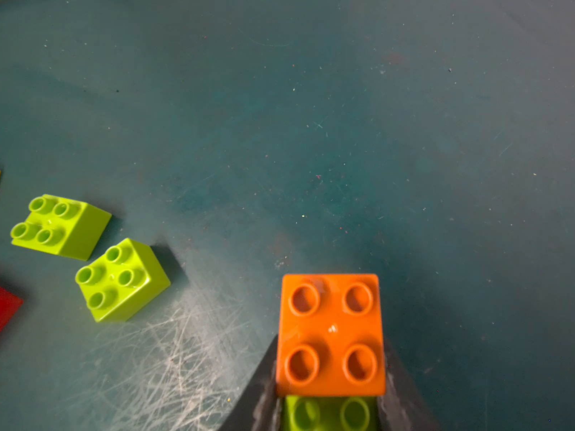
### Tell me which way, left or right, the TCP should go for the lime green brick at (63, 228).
left

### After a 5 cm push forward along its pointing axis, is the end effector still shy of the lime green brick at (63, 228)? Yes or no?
yes

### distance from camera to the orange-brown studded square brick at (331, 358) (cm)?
6.9 cm

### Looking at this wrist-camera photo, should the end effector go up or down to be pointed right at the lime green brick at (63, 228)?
up

